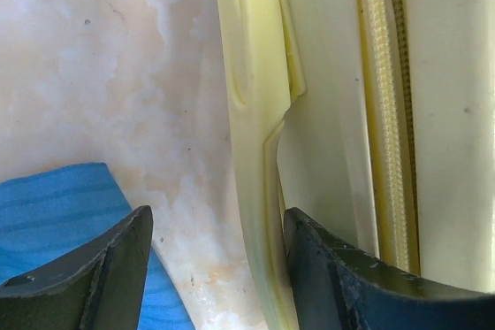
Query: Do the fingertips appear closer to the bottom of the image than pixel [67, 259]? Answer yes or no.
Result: No.
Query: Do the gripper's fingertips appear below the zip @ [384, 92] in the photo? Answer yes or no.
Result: Yes.
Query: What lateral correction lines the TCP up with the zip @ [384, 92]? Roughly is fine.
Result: About 0.04 m right, I think.
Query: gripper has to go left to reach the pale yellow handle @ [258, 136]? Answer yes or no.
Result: No.
